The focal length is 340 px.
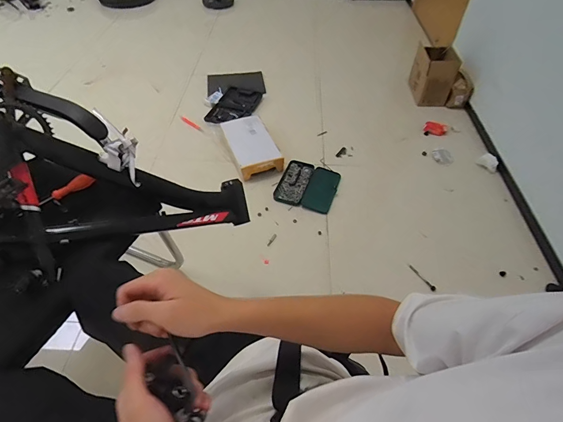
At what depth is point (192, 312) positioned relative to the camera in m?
0.358

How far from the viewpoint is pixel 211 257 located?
4.047 feet

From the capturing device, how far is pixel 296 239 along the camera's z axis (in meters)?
1.322

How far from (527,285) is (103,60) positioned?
8.170 ft

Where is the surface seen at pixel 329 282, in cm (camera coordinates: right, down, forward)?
(17.1, 25.4, 122.8)

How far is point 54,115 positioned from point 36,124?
0.044 meters

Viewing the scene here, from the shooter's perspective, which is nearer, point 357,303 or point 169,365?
point 169,365

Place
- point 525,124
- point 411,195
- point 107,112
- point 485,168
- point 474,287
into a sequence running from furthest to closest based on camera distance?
point 107,112
point 485,168
point 411,195
point 474,287
point 525,124

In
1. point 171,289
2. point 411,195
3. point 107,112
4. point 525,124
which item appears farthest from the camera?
point 107,112

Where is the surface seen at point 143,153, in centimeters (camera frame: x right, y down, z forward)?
(-66.7, -28.0, 165.9)

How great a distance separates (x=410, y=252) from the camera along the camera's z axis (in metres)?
1.301

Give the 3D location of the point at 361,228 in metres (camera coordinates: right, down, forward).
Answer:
(0.308, 0.067, 1.332)

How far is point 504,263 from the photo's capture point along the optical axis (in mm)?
1250

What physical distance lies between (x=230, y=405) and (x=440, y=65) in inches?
70.71

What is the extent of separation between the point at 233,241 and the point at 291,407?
3.047 ft

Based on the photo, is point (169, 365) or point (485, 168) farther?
point (485, 168)

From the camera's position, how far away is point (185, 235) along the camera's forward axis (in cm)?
121.7

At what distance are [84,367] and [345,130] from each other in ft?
6.034

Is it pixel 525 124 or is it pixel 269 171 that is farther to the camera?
pixel 269 171

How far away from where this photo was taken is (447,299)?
0.412m

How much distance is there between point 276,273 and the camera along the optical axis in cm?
125.1

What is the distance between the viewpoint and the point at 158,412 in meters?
0.325

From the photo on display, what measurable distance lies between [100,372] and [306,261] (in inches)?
30.17
